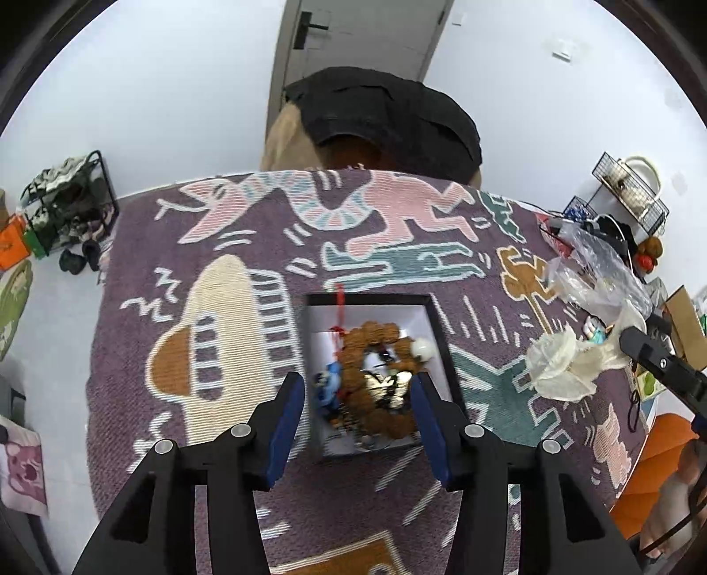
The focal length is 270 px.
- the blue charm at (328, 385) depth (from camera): 0.184 m
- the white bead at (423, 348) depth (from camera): 0.206 m
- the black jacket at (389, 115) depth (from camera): 0.480 m
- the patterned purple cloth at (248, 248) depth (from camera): 0.281 m
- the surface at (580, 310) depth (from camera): 0.379 m
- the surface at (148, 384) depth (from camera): 0.174 m
